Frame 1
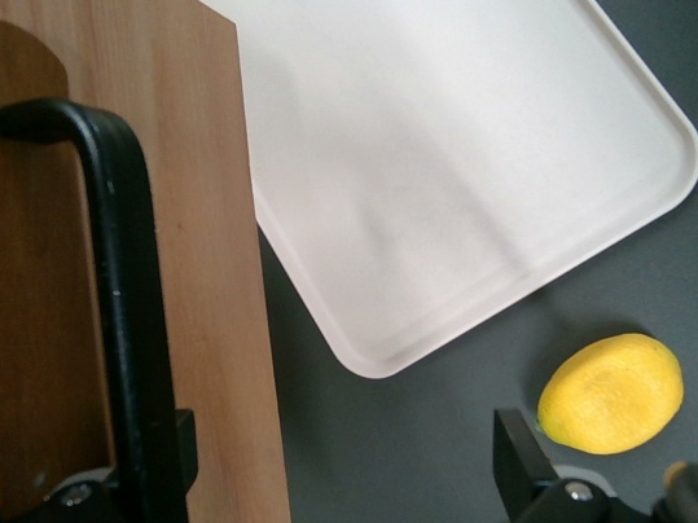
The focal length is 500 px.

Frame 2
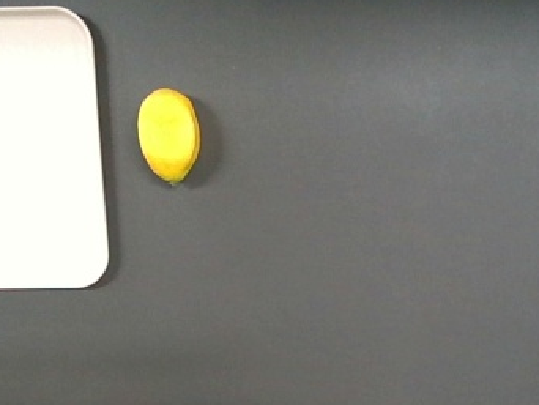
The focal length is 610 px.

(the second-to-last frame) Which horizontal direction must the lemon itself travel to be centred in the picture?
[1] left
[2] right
[1]
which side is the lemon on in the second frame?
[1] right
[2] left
[2]
